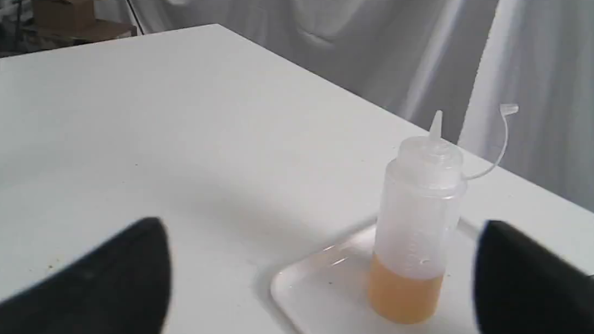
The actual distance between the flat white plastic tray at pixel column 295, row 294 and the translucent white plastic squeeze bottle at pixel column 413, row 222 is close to 15cm.
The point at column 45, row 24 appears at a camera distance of 286cm.
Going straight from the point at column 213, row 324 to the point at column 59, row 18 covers 283cm.
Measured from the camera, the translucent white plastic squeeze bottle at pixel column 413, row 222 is 42cm away.
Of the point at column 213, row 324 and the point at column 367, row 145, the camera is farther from the point at column 367, row 145.
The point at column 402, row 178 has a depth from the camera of 41cm.
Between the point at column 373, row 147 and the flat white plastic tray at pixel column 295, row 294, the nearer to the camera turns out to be the flat white plastic tray at pixel column 295, row 294.
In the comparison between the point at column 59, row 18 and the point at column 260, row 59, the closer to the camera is the point at column 260, row 59.
